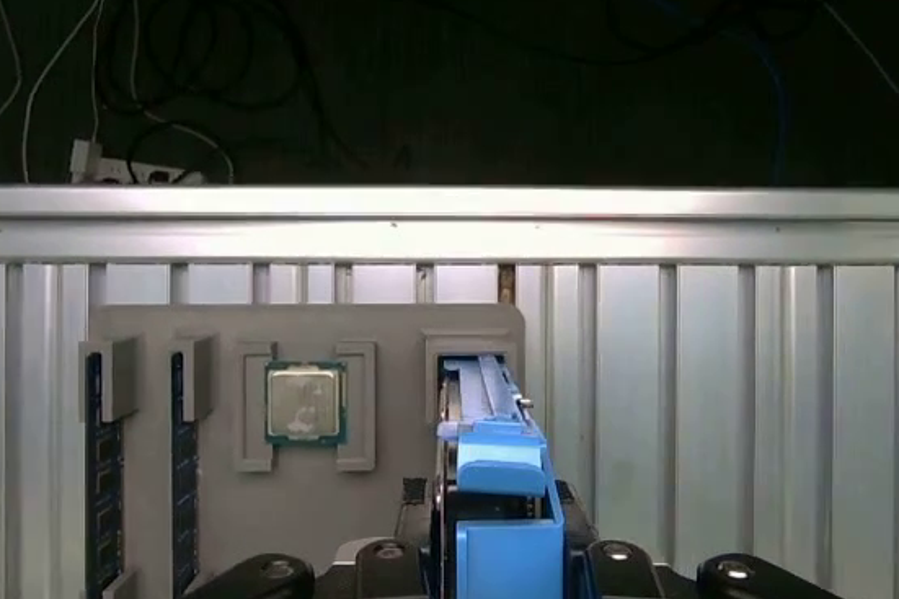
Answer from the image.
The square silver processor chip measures 3 centimeters across.
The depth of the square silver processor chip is 29 centimeters.
